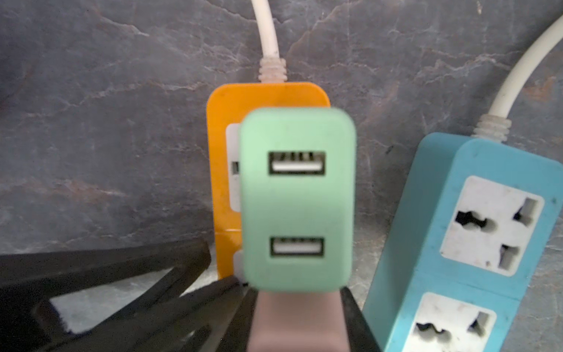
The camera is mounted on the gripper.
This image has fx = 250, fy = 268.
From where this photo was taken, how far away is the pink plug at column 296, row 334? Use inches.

Roughly 2.5 inches.

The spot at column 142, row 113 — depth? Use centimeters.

Roughly 13.2 centimeters.

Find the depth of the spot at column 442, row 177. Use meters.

Roughly 0.099 meters.

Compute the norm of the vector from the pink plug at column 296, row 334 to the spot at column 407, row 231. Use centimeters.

Roughly 7.7 centimeters.

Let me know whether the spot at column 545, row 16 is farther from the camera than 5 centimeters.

Yes.

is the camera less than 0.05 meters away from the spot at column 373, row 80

No.

